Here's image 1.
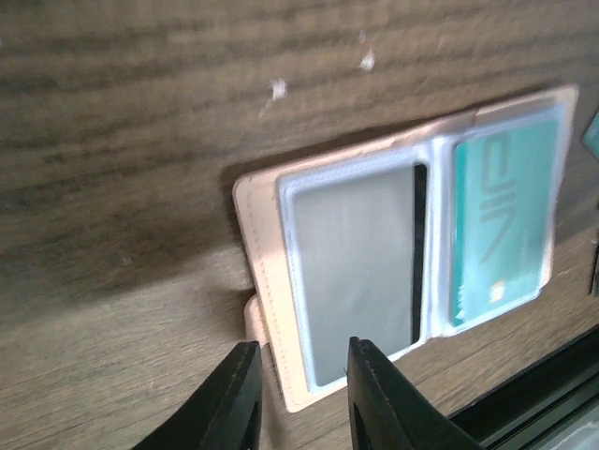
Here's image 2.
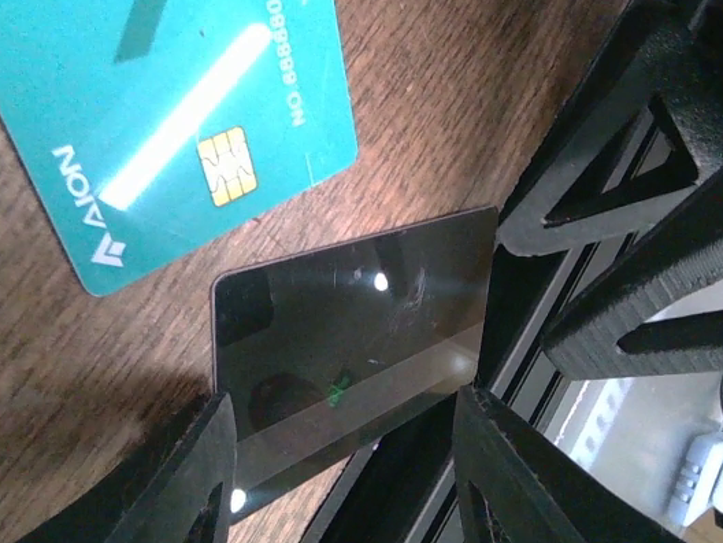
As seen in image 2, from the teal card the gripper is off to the right.
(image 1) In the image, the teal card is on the right.
